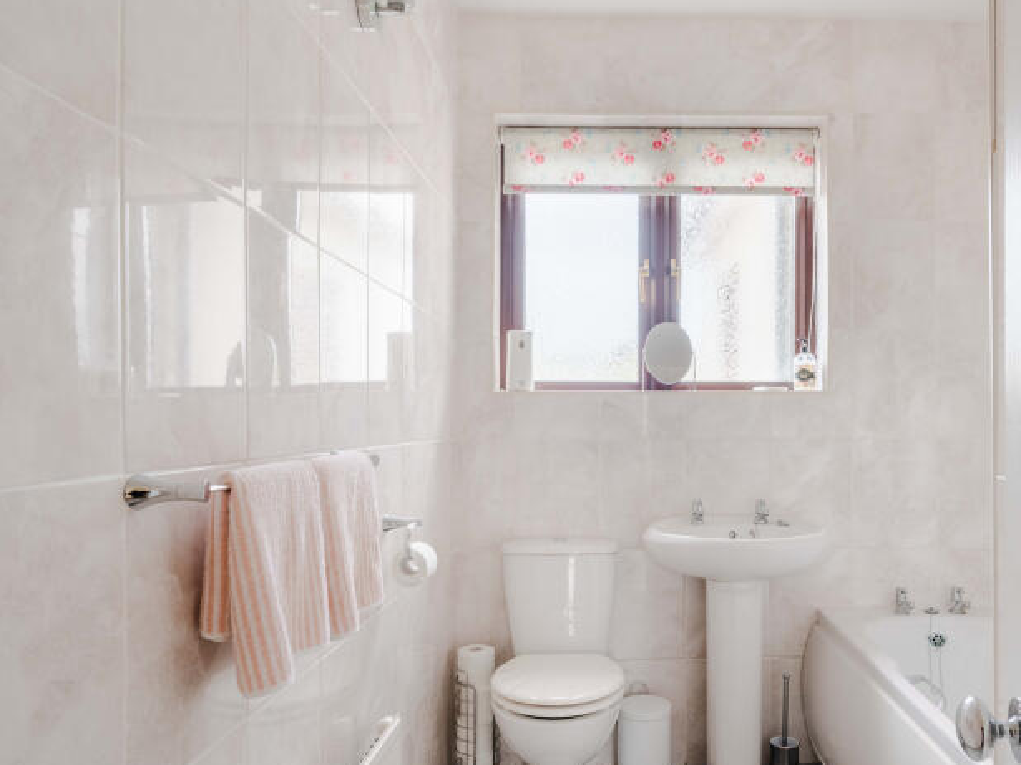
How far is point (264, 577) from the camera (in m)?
0.91
